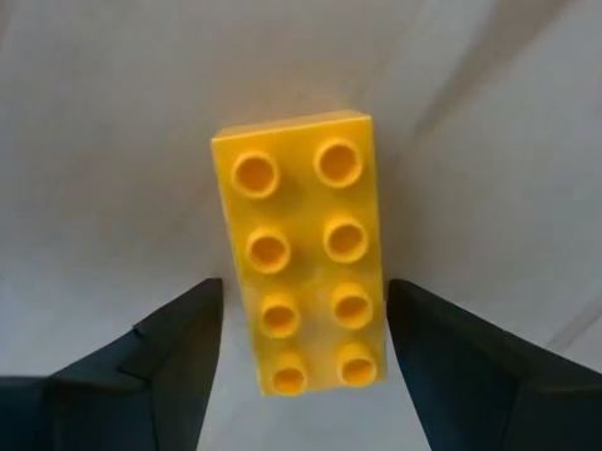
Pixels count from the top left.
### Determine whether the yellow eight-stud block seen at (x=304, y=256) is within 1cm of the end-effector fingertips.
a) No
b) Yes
a)

